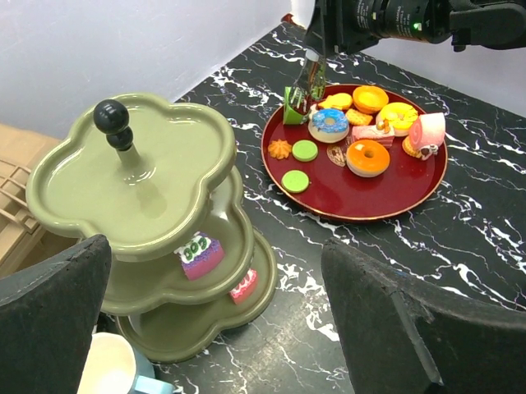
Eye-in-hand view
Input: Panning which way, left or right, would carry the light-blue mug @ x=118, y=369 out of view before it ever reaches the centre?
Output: right
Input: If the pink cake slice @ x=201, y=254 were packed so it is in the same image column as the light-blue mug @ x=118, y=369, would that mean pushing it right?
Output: no
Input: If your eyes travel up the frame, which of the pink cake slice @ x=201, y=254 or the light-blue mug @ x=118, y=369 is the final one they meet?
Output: the pink cake slice
